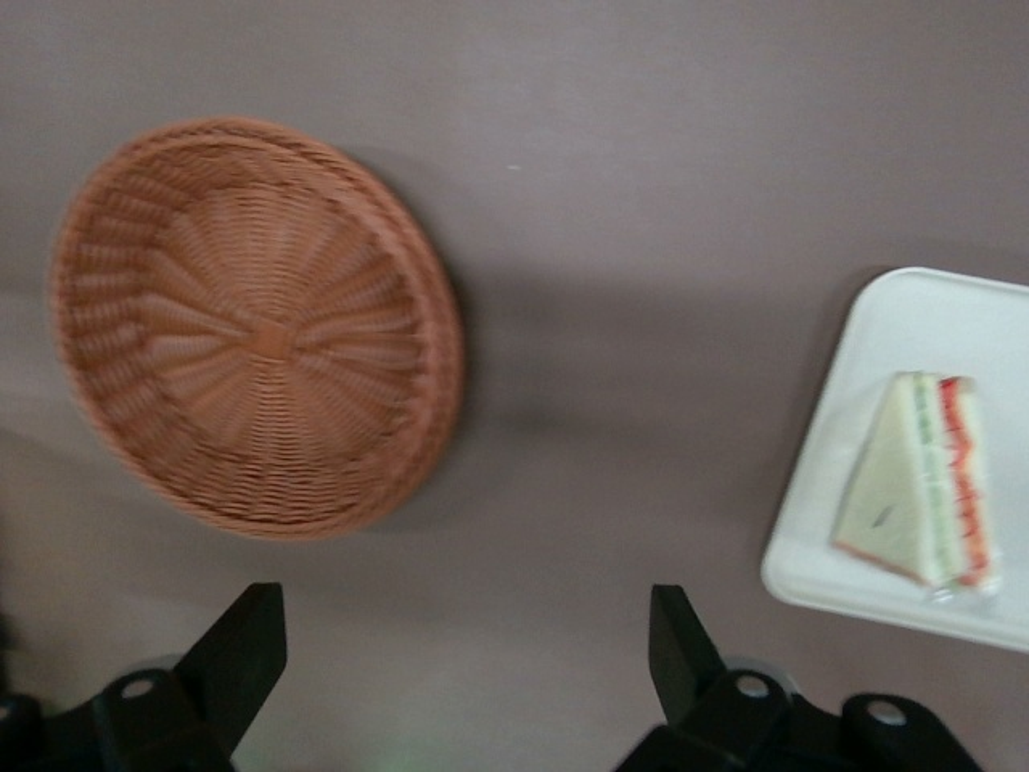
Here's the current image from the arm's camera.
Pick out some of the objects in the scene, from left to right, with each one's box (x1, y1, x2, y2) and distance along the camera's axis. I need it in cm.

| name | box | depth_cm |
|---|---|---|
| brown wicker basket | [51, 117, 463, 539] | 46.1 |
| white tray | [762, 269, 1029, 651] | 42.0 |
| sandwich | [833, 373, 997, 590] | 38.6 |

